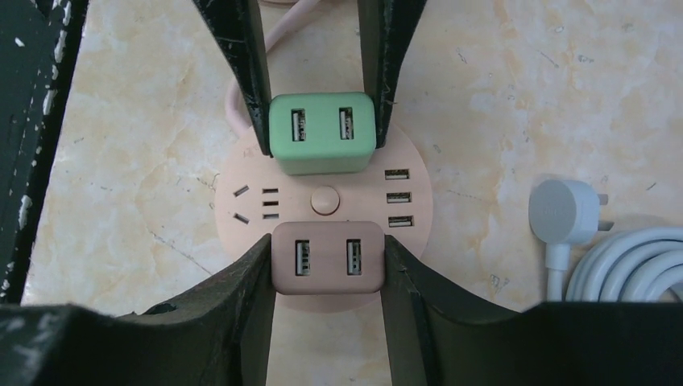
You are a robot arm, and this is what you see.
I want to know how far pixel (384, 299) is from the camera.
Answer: Pixel (384, 299) sits about 132 mm away.
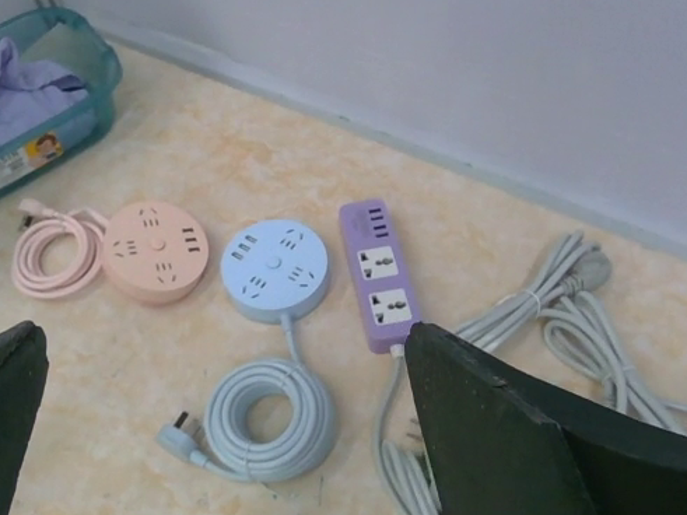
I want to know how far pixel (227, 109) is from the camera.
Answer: Pixel (227, 109) sits about 775 mm away.
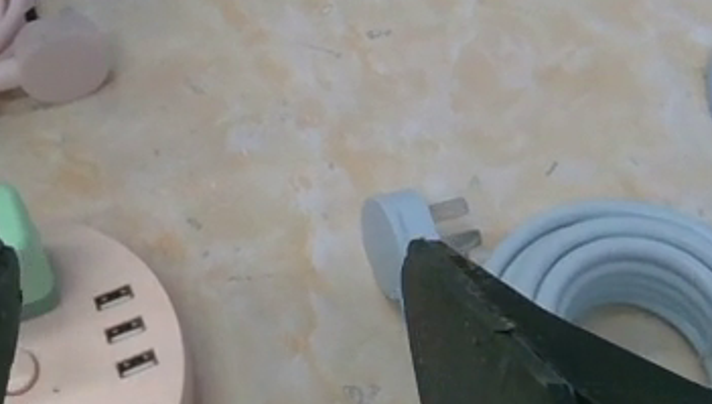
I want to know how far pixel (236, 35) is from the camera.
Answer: Pixel (236, 35) sits about 371 mm away.
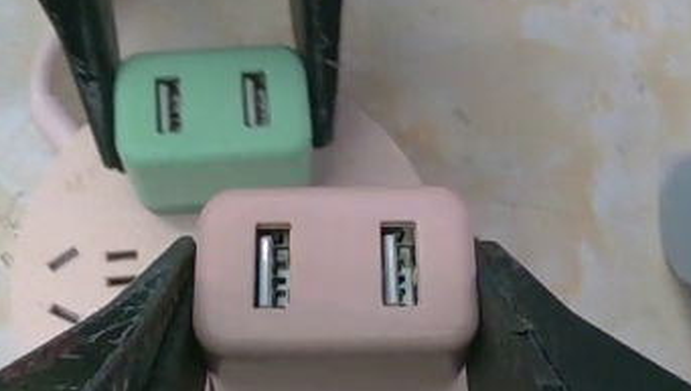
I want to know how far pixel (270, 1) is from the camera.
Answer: Pixel (270, 1) sits about 270 mm away.
